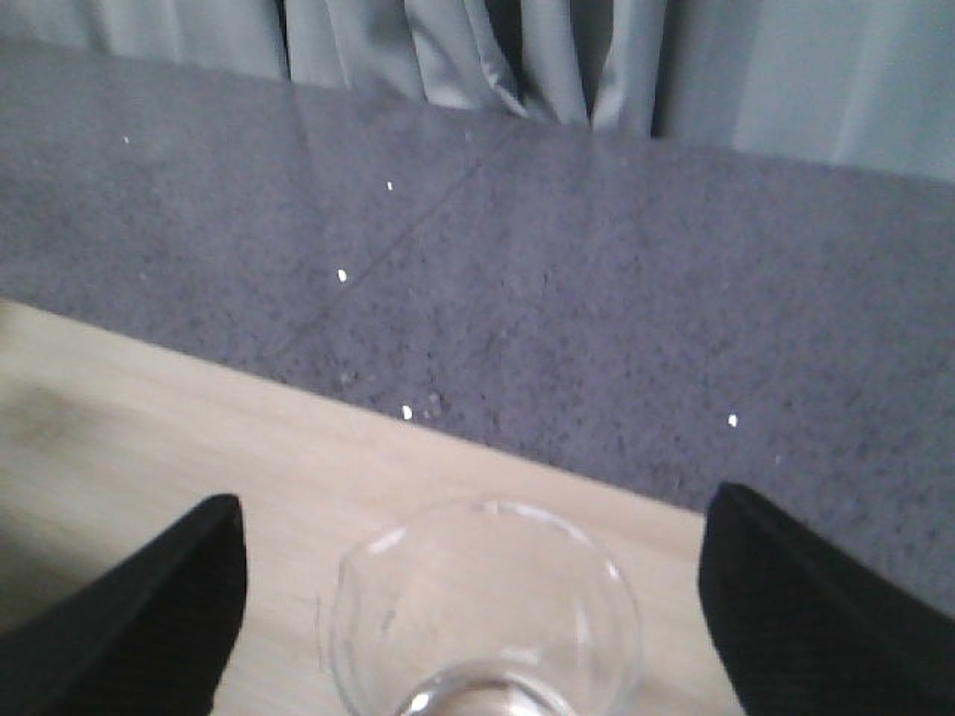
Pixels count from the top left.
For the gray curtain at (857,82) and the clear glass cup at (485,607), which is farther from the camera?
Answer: the gray curtain
